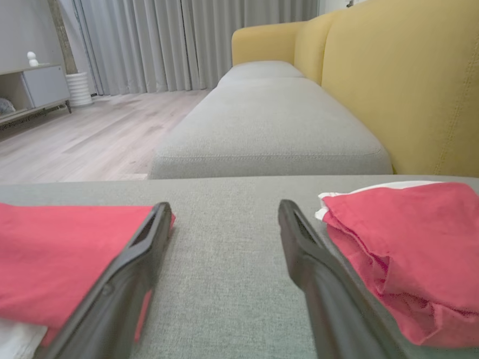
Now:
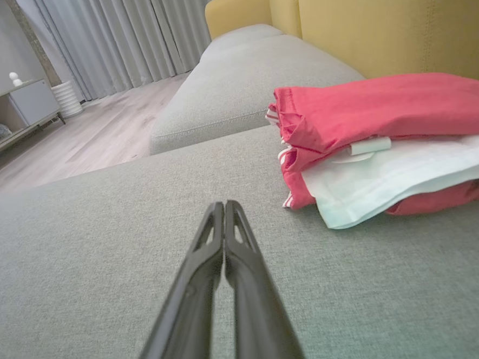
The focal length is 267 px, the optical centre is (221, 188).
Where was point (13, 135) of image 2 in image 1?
[16, 113]
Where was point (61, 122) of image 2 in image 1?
[68, 110]
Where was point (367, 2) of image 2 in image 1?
[396, 72]
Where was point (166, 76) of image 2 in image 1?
[181, 88]
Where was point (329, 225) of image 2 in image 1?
hidden
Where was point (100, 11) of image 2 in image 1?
[132, 13]
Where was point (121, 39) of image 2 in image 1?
[146, 44]
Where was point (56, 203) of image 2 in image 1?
hidden
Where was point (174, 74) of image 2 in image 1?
[190, 89]
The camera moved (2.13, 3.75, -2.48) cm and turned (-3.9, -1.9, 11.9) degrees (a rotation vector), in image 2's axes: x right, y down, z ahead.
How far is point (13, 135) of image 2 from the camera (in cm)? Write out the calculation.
Match in image 1: (16, 113)
Lens distortion: small
With the camera's turn undone = (16, 113) rotated by (3.9, 1.9, -11.9) degrees = (14, 138)
Disparity in y = 138 − 135 = 3 px, too small to triangulate
Estimated depth ≈ 227.3 cm
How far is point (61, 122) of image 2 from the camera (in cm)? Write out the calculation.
Match in image 1: (68, 110)
Lens distortion: small
With the camera's turn undone = (68, 110) rotated by (3.9, 1.9, -11.9) degrees = (62, 124)
Disparity in y = 124 − 122 = 2 px, too small to triangulate
Estimated depth ≈ 300.1 cm
